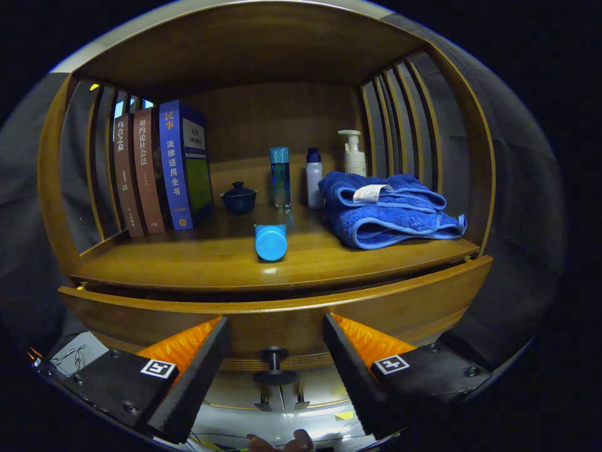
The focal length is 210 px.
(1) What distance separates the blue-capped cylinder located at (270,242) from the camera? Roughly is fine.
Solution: About 8 inches
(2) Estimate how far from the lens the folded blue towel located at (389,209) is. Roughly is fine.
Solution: About 9 inches
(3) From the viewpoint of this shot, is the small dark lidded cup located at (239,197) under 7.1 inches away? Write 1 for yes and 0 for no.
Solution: 0
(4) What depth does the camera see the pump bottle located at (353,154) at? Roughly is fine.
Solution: About 17 inches
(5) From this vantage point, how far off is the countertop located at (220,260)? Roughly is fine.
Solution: About 8 inches
